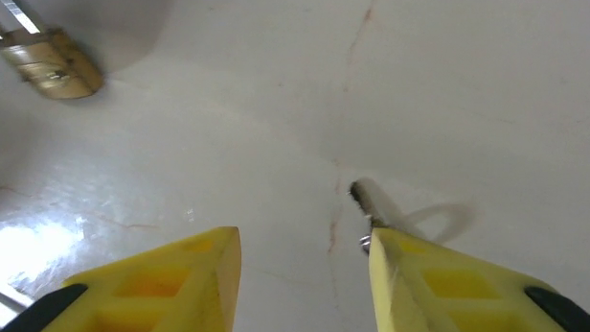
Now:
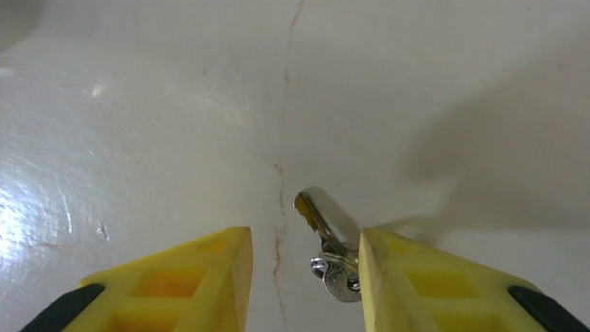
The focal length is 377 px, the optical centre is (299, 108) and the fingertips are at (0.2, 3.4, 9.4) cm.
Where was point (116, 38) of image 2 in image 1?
[212, 58]
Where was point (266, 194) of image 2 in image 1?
[326, 183]
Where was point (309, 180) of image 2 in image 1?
[362, 172]
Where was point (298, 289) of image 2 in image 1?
[348, 266]
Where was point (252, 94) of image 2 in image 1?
[317, 102]
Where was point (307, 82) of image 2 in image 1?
[362, 92]
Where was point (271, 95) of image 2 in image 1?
[332, 103]
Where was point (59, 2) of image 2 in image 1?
[172, 32]
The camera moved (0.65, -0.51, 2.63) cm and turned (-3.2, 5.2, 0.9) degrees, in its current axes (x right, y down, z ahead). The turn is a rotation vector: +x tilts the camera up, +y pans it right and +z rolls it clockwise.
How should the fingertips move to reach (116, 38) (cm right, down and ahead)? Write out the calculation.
Match in image 1: (212, 58)
Lens distortion: small
With the camera's turn undone = (212, 58) rotated by (3.2, -5.2, -0.9) degrees = (173, 36)
Disparity in x = 173 - 116 = 57 px
Pixels from centre = 173 - 299 = -126 px
Depth = (focal length * move right - pixels from centre * move ahead) / disparity = (377 * 0.65 - (-126) * 2.63) / 57 = (245.05 - (-331.38)) / 57 = 576.43 / 57 = 10.1 cm
Right of the camera = (x - centre x) * depth / focal length = (116 - 299) * 10.1 / 377 = -4.9 cm
Down from the camera = (y - centre y) * depth / focal length = (38 - 108) * 10.1 / 377 = -1.9 cm
From the fingertips = (right, down, depth) - fingertips = (-4.9, -1.9, 10.1) - (0.2, 3.4, 9.4) = (-5.1, -5.3, 0.7) cm
Between the fingers? no
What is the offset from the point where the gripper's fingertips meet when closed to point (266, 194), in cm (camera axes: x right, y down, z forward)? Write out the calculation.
Match in image 1: (326, 183)
Lens distortion: small
With the camera's turn undone = (326, 183) rotated by (3.2, -5.2, -0.9) degrees = (293, 161)
Disparity in y = 161 - 194 = -33 px
Pixels from centre = 161 - 108 = 53 px
Depth = (focal length * move down - pixels from centre * move ahead) / disparity = (377 * (-0.51) - 53 * 2.63) / (-33) = (-192.27 - 139.39) / (-33) = -331.66 / (-33) = 10.1 cm
Right of the camera = (x - centre x) * depth / focal length = (266 - 299) * 10.1 / 377 = -0.9 cm
Down from the camera = (y - centre y) * depth / focal length = (194 - 108) * 10.1 / 377 = 2.3 cm
From the fingertips = (right, down, depth) - fingertips = (-0.9, 2.3, 10.1) - (0.2, 3.4, 9.4) = (-1.1, -1.1, 0.7) cm
Between the fingers? maybe
